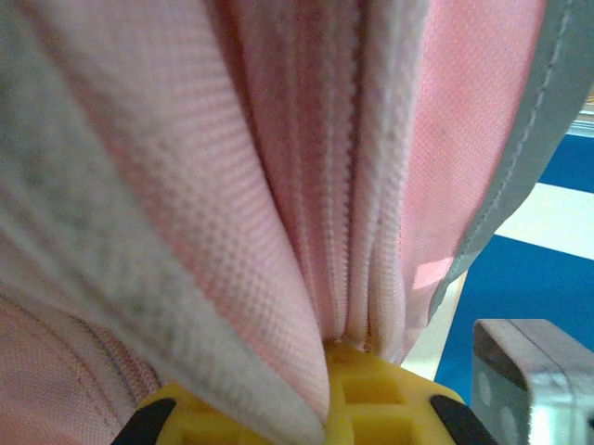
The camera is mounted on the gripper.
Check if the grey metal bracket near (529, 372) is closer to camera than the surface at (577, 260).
Yes
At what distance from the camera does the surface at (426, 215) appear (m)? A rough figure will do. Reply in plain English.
The distance between the lens and the surface at (426, 215) is 0.08 m.
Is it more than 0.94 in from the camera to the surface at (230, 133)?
Yes
